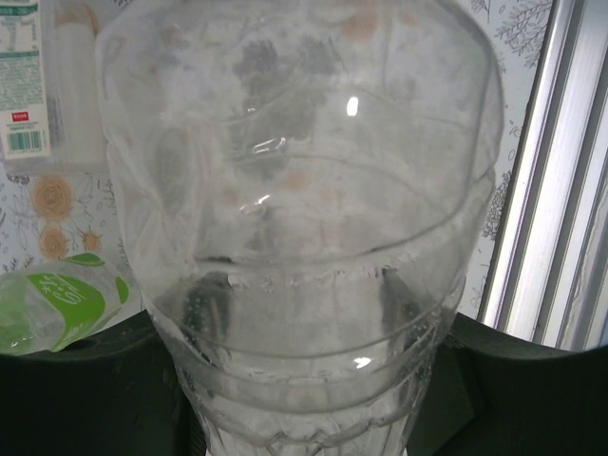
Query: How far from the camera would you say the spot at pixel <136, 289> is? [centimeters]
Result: 32.8 cm
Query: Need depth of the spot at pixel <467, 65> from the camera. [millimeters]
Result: 282 mm
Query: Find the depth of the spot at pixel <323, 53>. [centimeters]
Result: 32.1 cm
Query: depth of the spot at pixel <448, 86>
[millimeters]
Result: 287 mm
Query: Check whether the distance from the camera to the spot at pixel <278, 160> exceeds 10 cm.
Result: yep
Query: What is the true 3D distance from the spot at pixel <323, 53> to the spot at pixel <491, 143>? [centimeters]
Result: 15.8 cm
